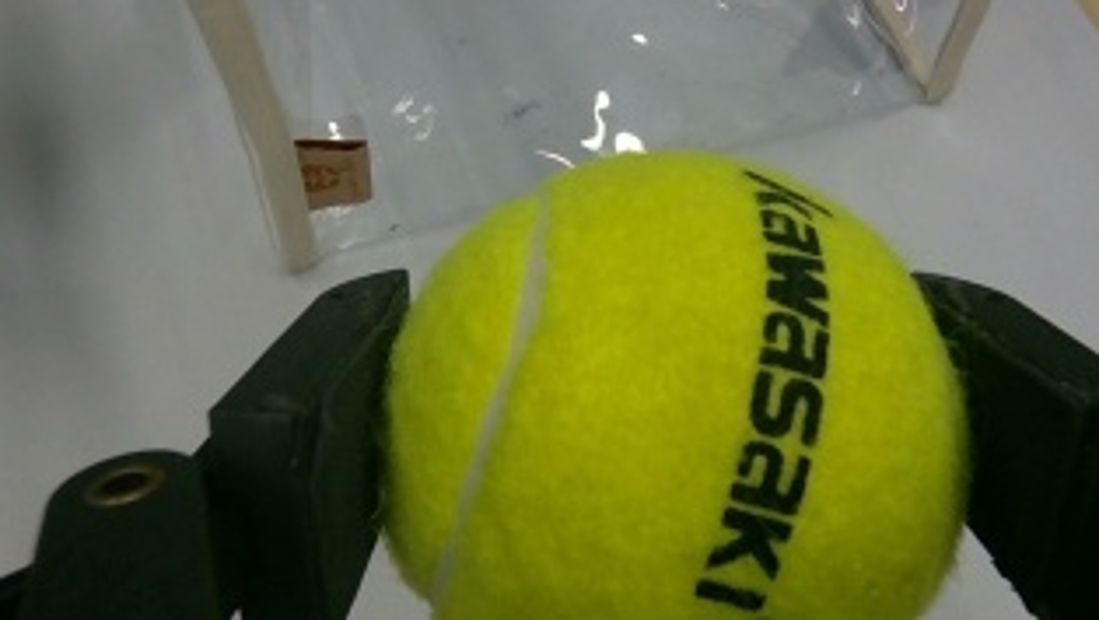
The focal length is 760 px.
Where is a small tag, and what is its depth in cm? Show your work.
Location: (334, 159)
Edge pixels: (302, 175), (369, 175)
Size in pixels = 369 - 302 = 67 px
Real size ≈ 1.7 cm
Distance = focal length * real size / size in pixels = 760 * 1.7 / 67 = 19.3 cm
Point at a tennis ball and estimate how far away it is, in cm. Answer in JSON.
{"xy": [673, 436], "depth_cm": 6.5}
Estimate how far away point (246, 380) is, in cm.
7.2
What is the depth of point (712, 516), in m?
0.065
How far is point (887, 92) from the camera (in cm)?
29.4
